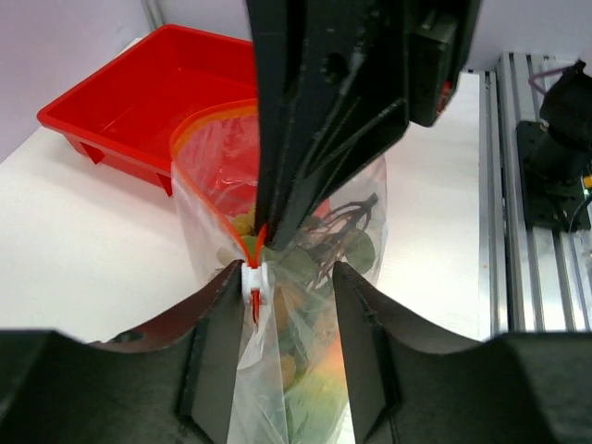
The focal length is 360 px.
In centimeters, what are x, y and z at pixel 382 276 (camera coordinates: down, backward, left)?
(5.7, -40.7, -9.6)

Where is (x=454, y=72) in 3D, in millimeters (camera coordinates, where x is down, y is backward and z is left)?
(-58, -135, -59)

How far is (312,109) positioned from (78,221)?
0.469 m

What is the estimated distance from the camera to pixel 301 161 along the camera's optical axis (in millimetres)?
129

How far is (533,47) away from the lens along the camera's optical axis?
647 millimetres

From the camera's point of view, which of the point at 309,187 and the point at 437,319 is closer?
the point at 309,187

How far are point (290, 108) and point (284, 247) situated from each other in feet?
0.209

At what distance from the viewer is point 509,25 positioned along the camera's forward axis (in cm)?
63.1

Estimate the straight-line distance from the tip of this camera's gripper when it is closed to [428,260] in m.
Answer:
0.309

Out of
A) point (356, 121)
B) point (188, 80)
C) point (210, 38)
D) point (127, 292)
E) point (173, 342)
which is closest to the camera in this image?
point (173, 342)

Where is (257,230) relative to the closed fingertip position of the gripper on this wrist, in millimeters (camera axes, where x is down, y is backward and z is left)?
(-17, -5, 15)

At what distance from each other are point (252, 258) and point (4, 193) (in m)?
0.544

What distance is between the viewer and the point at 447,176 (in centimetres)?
49.2

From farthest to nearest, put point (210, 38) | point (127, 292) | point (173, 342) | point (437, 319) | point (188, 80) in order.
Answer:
point (188, 80)
point (210, 38)
point (127, 292)
point (437, 319)
point (173, 342)

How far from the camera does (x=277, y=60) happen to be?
4.43 inches

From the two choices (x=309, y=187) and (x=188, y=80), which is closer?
(x=309, y=187)

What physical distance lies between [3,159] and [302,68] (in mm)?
638

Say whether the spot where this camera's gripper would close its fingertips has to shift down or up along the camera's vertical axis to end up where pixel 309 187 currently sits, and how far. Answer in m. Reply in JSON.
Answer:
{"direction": "up", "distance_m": 0.034}

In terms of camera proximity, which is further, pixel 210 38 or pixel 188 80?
pixel 188 80

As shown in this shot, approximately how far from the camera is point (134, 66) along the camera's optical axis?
59.3 centimetres

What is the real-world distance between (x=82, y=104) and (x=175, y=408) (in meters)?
0.600

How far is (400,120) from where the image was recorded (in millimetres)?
153

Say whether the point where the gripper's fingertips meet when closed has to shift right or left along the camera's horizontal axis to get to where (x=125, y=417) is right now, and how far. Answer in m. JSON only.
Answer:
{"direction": "left", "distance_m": 0.022}

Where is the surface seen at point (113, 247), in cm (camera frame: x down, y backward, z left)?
(2.8, -45.0, 23.1)

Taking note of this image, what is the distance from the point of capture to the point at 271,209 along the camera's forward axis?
145 mm

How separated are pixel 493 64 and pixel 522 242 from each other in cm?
43.1

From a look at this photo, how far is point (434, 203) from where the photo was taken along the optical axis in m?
0.465
